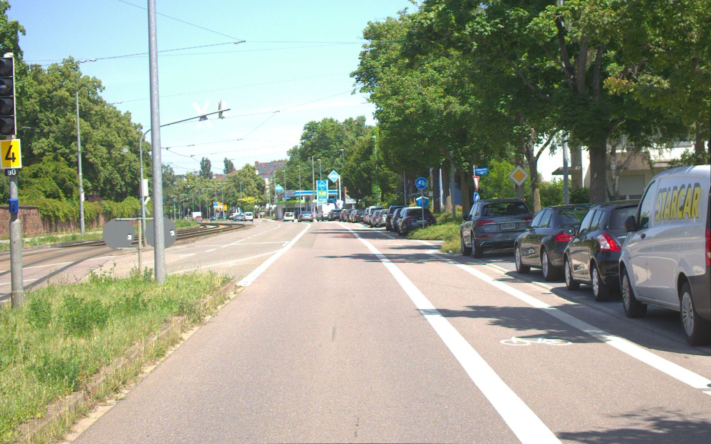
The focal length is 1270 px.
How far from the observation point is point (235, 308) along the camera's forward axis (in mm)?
18551

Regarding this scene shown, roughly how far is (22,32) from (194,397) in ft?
194

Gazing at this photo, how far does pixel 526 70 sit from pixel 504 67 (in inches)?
116

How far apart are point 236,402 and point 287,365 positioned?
2287 millimetres

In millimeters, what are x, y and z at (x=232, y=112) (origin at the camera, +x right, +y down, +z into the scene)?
(-5317, -4606, 56114)

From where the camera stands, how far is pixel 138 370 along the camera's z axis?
10902 millimetres

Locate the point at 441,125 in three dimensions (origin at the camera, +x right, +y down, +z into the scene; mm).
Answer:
(4306, -4453, 61758)

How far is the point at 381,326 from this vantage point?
15.7m

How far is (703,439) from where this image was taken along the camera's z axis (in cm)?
820

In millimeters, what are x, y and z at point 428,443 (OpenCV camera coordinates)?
(474, 1417, 7988)

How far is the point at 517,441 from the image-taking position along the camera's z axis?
8078 mm

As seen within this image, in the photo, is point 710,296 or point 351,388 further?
point 710,296

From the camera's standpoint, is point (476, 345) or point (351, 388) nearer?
point (351, 388)

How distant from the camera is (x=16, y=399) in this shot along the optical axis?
8443mm

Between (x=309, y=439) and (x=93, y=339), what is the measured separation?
4.73 meters

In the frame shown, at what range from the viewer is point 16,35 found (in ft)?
206

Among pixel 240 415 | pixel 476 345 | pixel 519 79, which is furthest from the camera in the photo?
pixel 519 79

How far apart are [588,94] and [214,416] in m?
25.9

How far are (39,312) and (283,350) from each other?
169 inches

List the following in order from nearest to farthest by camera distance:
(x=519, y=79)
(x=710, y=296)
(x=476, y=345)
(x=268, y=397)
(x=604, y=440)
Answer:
(x=604, y=440) → (x=268, y=397) → (x=710, y=296) → (x=476, y=345) → (x=519, y=79)

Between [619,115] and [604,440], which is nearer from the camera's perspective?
[604,440]

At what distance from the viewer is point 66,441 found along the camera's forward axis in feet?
26.4

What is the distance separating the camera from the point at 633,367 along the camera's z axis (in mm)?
11678
